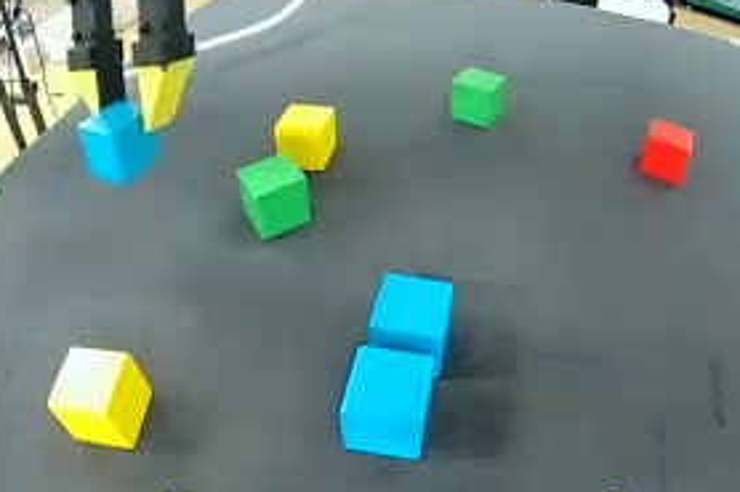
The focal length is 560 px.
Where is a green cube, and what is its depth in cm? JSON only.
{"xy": [272, 182], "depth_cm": 28.2}
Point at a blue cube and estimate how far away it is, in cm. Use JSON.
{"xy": [389, 386], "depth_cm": 20.1}
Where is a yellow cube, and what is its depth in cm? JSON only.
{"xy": [99, 394], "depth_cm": 19.1}
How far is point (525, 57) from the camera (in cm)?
46.8
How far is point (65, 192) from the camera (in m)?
0.33
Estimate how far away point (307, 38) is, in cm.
48.7
